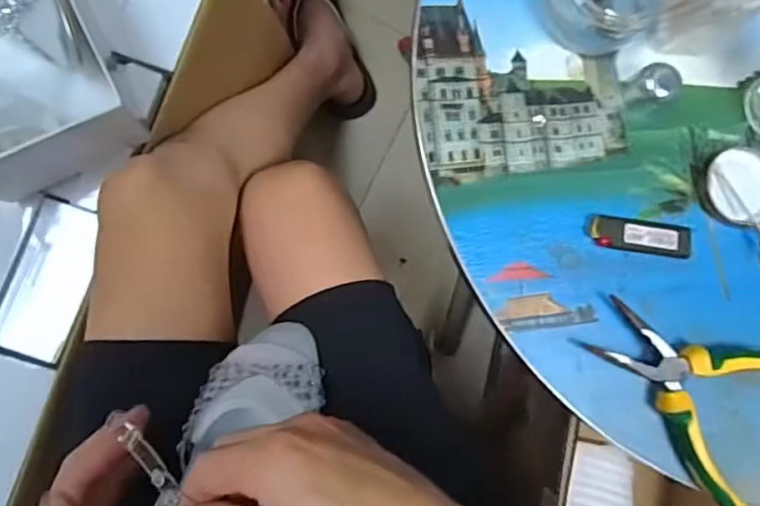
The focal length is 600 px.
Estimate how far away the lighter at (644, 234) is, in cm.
39.5
